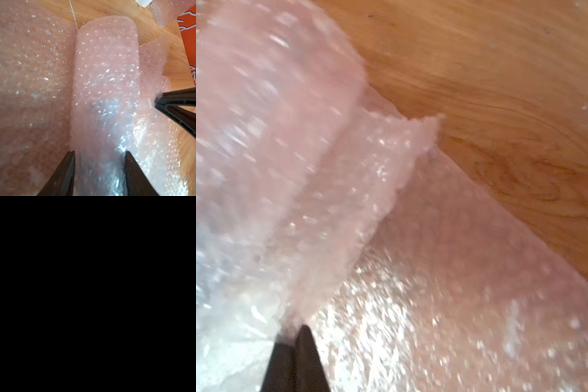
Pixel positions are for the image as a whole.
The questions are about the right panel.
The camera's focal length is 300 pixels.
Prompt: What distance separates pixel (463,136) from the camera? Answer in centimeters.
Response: ~17.7 cm

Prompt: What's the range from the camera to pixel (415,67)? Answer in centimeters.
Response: ~16.7 cm

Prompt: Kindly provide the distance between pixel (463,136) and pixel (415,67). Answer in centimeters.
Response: ~4.2 cm

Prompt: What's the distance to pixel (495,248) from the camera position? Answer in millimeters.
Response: ~184 mm

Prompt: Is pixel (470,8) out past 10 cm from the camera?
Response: yes

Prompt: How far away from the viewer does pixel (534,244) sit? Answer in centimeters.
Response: ~19.0 cm

